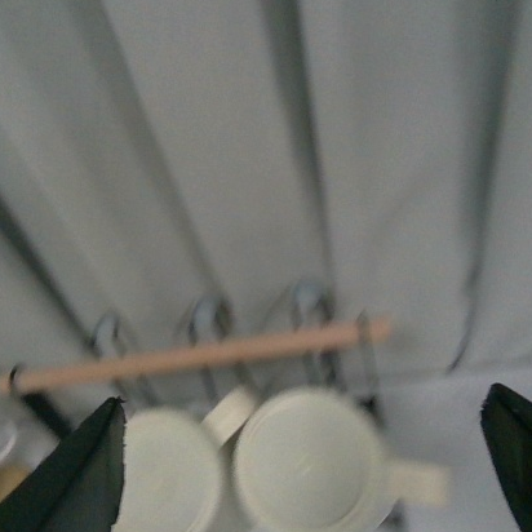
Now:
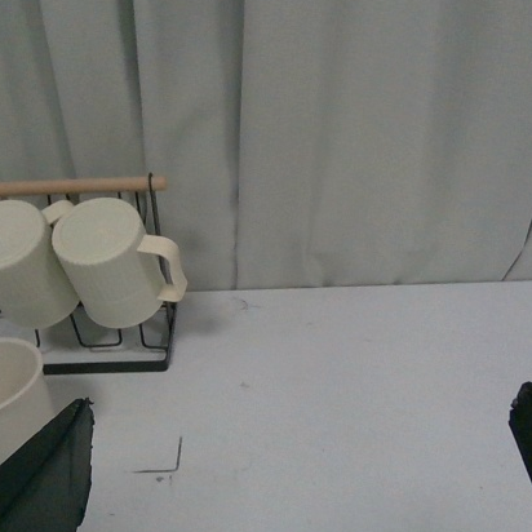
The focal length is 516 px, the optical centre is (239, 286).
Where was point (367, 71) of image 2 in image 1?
out of view
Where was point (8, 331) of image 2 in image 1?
hidden
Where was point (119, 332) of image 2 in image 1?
hidden
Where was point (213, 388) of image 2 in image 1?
out of view
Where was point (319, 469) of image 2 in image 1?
out of view
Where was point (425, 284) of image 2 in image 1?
out of view
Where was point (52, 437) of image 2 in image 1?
on the gripper
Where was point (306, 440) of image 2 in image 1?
out of view
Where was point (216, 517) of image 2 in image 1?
out of view
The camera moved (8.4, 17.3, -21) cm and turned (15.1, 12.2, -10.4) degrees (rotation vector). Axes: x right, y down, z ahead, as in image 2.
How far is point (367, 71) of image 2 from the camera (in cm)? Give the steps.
In image 1: out of view, so can't triangulate
Estimated depth ≈ 47.8 cm
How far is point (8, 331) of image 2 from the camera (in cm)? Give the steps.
In image 1: hidden, so can't triangulate
Estimated depth ≈ 55.1 cm
